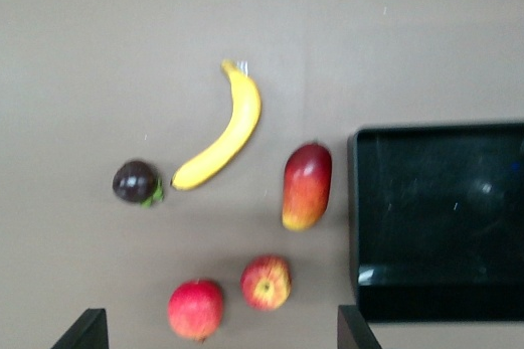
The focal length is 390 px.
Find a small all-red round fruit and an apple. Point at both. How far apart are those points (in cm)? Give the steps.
Small all-red round fruit: pixel (196, 305), depth ≈ 52.1 cm
Apple: pixel (265, 282), depth ≈ 51.3 cm
Gap across the image ≈ 9.7 cm
Depth gap = 52.1 − 51.3 = 0.8 cm
Straight-line distance = √(gap across the image² + depth gap²) = √(9.7² + 0.8²) = 9.7 cm
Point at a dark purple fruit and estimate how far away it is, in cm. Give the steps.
Position in the image: (138, 181)
Edges: (115, 175), (162, 190)
Apparent size = √((162 − 115)² + (190 − 175)²) = 49 px
Real size ≈ 6.8 cm
Distance from the camera = focal length × real size / apparent size = 390 × 6.8 / 49 = 54.1 cm
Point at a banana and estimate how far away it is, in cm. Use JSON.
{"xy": [198, 169], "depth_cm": 52.9}
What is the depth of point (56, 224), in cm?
58.9
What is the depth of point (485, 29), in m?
0.514
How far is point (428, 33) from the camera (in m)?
0.520
